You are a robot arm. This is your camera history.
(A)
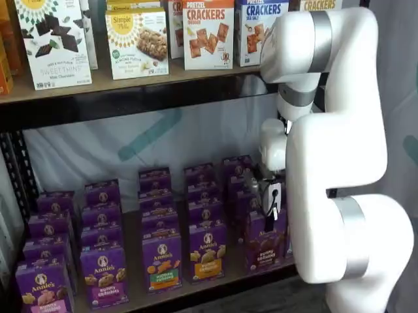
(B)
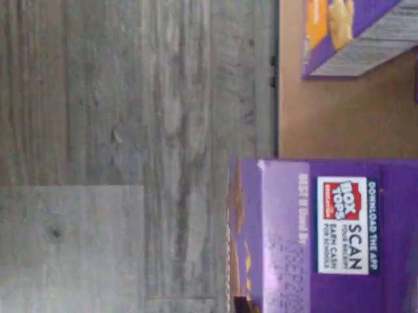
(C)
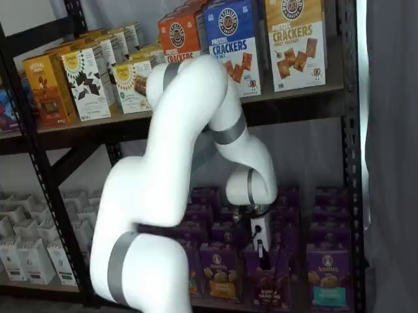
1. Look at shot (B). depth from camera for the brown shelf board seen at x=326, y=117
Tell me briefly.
Looks like 362 millimetres.
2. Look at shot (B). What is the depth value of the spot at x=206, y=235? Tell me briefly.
432 millimetres.
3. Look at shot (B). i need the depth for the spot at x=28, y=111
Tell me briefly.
I'd estimate 424 millimetres.
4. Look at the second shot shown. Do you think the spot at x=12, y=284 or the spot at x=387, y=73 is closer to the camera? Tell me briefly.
The spot at x=387, y=73 is closer to the camera.
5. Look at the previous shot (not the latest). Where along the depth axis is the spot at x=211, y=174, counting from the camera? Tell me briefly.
Depth: 430 millimetres.
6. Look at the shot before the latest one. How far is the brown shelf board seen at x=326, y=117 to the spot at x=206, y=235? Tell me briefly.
Looks like 180 millimetres.
